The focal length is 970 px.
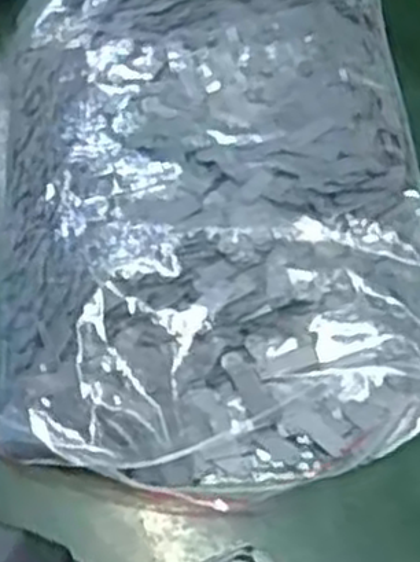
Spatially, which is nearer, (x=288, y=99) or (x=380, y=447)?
(x=380, y=447)

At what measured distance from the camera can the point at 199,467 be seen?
365 mm

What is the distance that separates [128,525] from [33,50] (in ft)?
0.824

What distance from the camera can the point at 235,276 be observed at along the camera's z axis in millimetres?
389

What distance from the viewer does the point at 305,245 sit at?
394 millimetres

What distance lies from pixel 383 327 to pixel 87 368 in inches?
4.49

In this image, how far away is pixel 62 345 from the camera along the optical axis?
0.375 metres

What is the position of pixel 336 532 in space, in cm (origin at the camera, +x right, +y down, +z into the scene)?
(4.5, 8.9, 35.0)

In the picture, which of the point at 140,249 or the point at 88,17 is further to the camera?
the point at 88,17

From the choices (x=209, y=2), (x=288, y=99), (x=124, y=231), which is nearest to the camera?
(x=124, y=231)

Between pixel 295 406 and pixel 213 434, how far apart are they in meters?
0.034

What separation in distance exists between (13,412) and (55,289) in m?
0.054

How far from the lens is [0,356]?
38.3cm

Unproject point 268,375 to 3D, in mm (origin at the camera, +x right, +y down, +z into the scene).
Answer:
(22, 36, 374)

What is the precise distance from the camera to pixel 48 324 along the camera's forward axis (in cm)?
38.3

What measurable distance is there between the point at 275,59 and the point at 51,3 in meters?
0.127

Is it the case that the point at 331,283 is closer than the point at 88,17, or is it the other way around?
the point at 331,283

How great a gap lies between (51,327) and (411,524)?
0.153 m

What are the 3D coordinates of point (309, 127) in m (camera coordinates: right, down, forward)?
(0.043, -0.067, 0.424)

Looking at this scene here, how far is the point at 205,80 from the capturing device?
44.5cm

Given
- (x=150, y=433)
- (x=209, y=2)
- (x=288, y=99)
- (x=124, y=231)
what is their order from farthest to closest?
(x=209, y=2) > (x=288, y=99) > (x=124, y=231) > (x=150, y=433)

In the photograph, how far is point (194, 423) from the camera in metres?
0.367

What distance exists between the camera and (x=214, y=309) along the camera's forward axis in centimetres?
38.5
